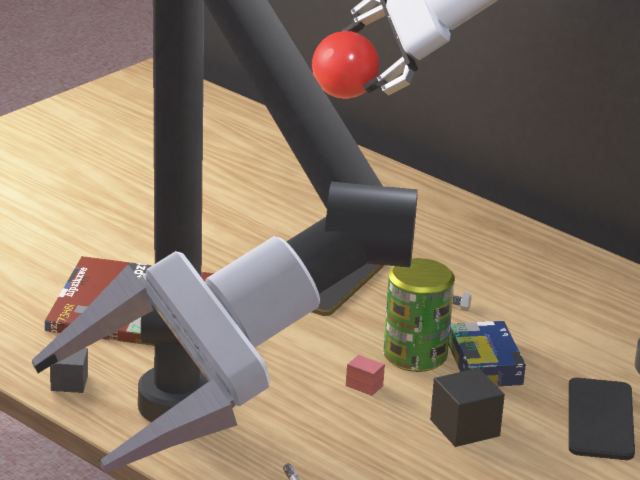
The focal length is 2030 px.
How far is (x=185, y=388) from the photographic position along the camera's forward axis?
2.156m

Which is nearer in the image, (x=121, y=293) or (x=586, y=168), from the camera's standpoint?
(x=121, y=293)

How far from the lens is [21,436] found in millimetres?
3380

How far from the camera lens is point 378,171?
8.906 ft

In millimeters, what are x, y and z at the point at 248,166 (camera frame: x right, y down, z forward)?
(-96, -98, 2709)

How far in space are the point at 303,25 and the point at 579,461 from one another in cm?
92.2

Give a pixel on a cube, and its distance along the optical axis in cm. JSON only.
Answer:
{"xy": [467, 407], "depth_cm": 213.6}

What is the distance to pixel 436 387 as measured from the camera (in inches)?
85.45

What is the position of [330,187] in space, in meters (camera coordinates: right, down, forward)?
(0.008, -0.042, 1.604)

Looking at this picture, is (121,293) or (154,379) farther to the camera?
(154,379)

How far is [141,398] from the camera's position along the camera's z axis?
2164mm

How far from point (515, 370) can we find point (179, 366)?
38.5cm

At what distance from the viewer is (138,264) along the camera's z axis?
2437 mm

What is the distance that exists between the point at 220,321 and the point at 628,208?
1.108m

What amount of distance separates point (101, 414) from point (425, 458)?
1.153ft

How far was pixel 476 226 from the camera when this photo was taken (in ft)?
8.505

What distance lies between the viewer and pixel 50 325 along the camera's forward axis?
2.316 metres

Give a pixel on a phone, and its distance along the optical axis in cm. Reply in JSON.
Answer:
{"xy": [600, 419], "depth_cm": 220.2}
